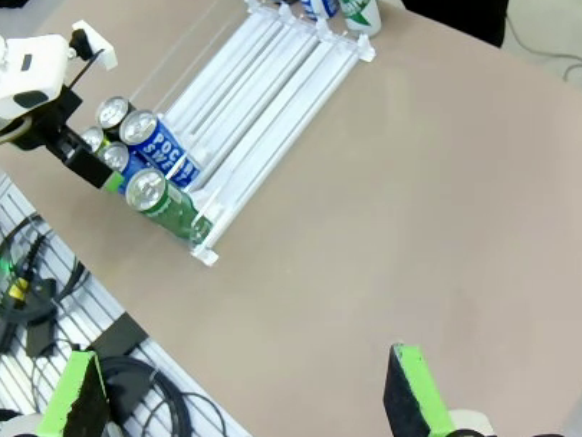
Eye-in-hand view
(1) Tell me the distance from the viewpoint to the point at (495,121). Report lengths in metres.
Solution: 0.633 m.
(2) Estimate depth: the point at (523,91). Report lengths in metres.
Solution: 0.635 m.
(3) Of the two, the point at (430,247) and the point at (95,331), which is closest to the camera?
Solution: The point at (430,247).
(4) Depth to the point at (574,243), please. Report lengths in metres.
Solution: 0.554 m.
